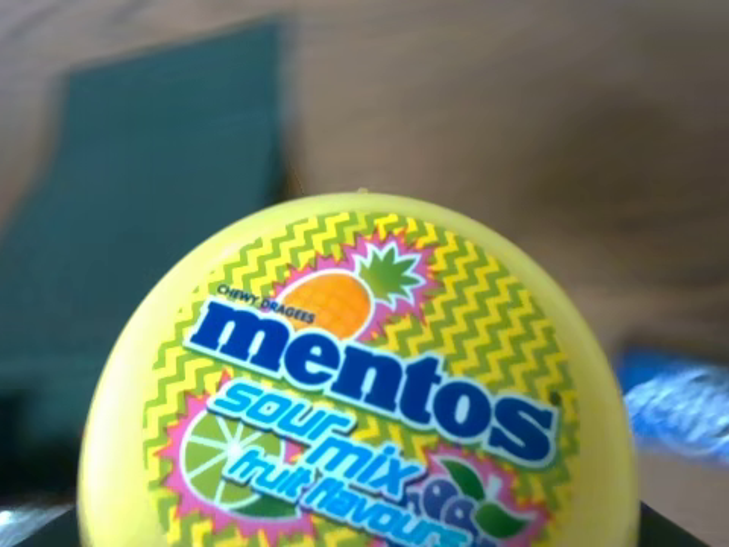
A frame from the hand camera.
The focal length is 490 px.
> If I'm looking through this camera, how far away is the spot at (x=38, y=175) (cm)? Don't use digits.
thirty-eight centimetres
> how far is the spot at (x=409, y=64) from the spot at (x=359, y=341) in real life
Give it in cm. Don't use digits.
twenty-eight centimetres
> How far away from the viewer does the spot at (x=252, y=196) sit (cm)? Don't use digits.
twenty-six centimetres
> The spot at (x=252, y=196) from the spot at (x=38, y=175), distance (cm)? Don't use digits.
twenty-three centimetres
